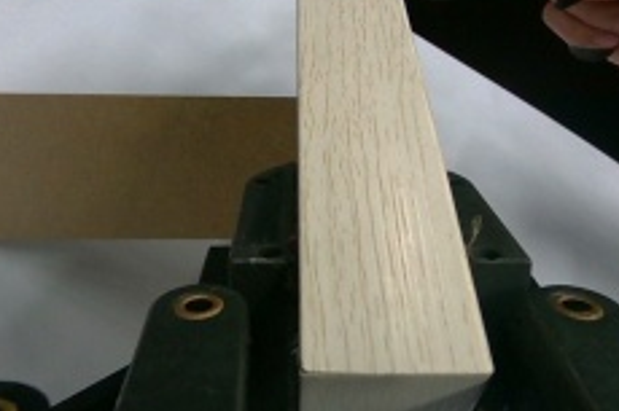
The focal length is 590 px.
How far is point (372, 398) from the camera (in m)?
0.066
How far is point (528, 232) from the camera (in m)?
0.409
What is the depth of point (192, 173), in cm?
22.7
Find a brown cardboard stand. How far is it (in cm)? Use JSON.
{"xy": [92, 165], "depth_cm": 22.9}
